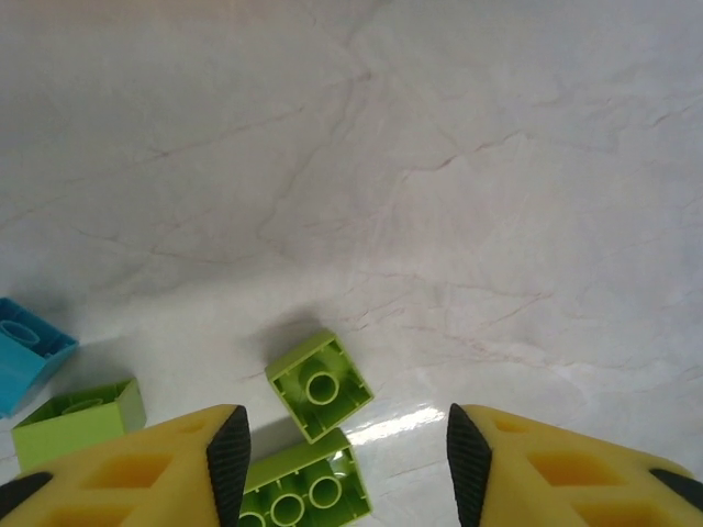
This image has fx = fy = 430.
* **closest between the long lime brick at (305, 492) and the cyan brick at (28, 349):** cyan brick
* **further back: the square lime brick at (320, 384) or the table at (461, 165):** table
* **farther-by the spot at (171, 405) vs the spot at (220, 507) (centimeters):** 10
